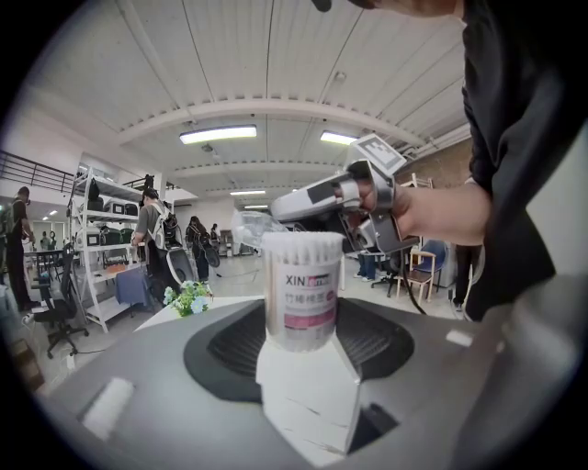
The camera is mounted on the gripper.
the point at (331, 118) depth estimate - 162.6 cm
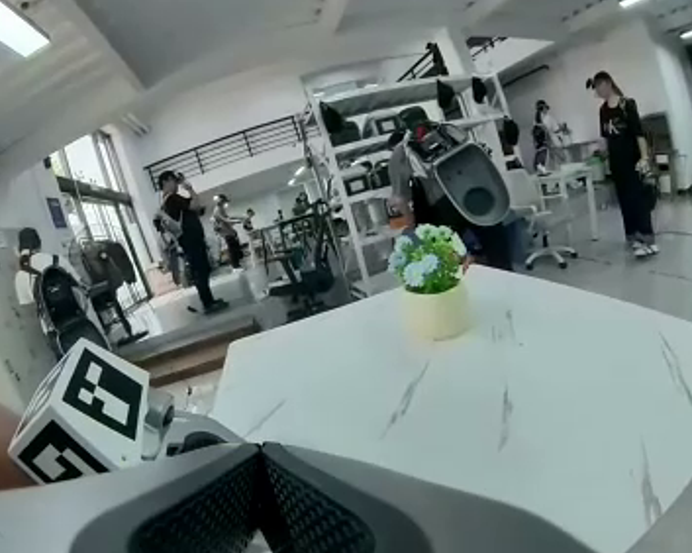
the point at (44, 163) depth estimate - 255.3 cm
